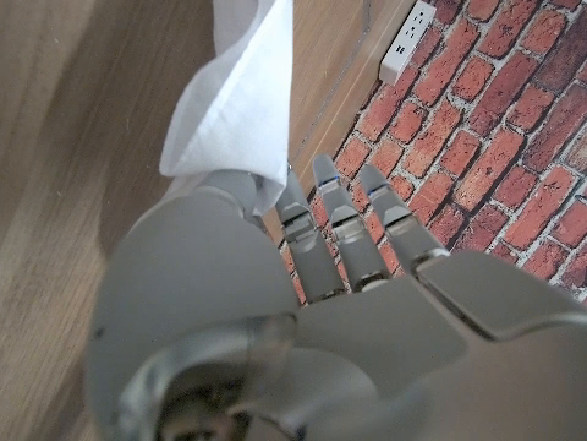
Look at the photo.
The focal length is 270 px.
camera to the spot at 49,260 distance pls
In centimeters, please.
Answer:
Roughly 16.0 centimeters.
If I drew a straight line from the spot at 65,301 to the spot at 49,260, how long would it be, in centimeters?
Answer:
Roughly 4.3 centimeters in a straight line.
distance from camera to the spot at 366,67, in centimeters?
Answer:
It's roughly 53.7 centimeters from the lens.
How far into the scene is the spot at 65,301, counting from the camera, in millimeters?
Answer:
187 millimeters or so.
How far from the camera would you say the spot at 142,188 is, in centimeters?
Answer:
It's 19.4 centimeters away.
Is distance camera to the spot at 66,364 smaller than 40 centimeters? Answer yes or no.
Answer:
Yes
